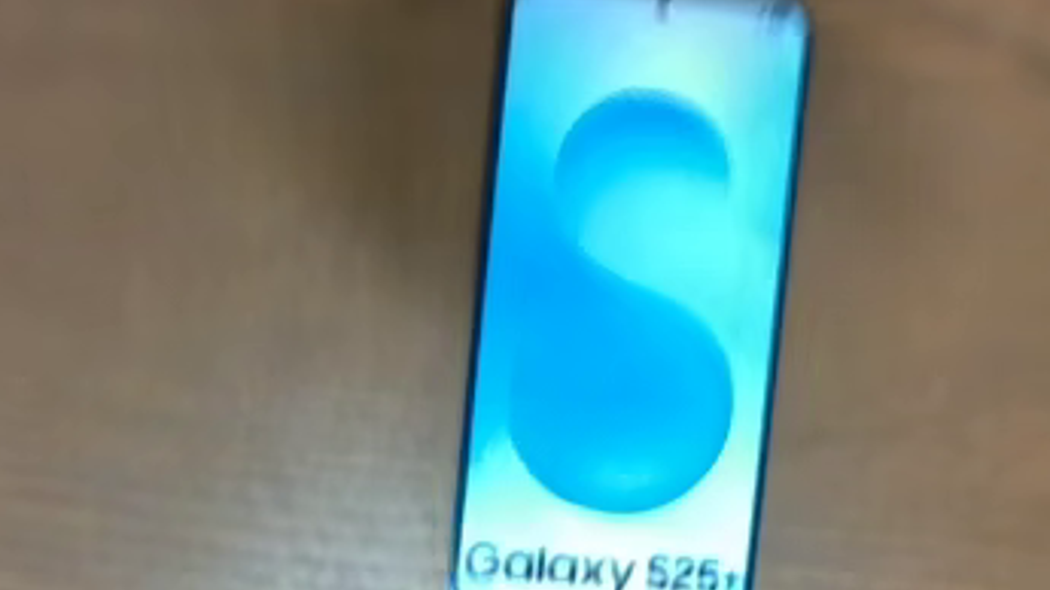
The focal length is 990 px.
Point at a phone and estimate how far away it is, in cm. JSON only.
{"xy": [658, 65], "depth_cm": 23.8}
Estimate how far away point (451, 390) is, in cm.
24.5
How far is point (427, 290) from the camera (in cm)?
24.2
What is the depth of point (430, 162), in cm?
24.0
